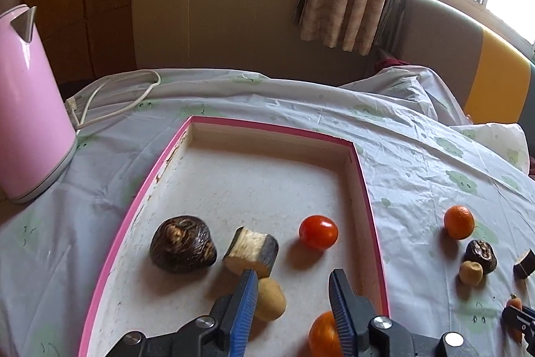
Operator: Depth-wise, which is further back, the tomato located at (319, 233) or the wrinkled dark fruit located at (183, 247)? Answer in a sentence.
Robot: My answer is the tomato.
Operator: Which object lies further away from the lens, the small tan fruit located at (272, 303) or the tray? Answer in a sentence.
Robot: The tray, it's more distant.
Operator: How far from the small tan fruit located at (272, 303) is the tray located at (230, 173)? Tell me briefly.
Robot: approx 14.0 cm
